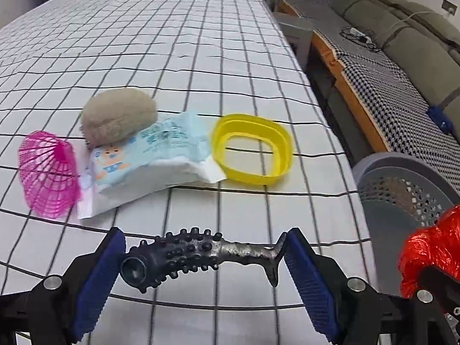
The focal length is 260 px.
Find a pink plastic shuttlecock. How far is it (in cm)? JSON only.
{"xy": [55, 168], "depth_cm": 20.2}
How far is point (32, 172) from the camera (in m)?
0.164
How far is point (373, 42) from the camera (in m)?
1.523
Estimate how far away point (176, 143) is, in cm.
18.8
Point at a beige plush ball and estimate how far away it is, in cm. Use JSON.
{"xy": [114, 114], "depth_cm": 18.3}
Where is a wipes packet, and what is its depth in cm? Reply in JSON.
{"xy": [167, 154], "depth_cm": 18.2}
